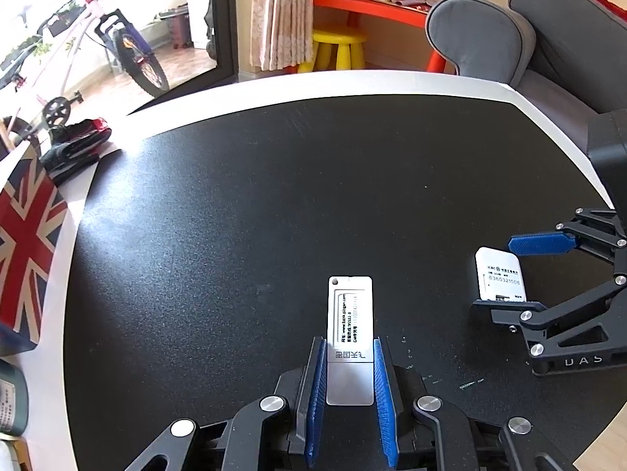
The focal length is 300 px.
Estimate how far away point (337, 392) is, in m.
0.11
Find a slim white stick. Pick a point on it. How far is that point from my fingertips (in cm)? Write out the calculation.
Where the fingertips would meet: pixel (350, 352), depth ≈ 13.1 cm
Slim white stick: pixel (350, 330), depth ≈ 12.2 cm
Ahead = object depth − fingertip depth = 12.2 − 13.1 = -0.9 cm
Right of the fingertips ≈ 0.0 cm
Down from the fingertips ≈ -1.2 cm
Straight-line distance = √(ahead² + right² + down²) = √((-0.9)² + 0.0² + (-1.2)²) = 1.5 cm
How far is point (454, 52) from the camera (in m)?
0.49
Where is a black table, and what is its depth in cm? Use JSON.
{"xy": [299, 200], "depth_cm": 22.4}
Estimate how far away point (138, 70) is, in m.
0.76
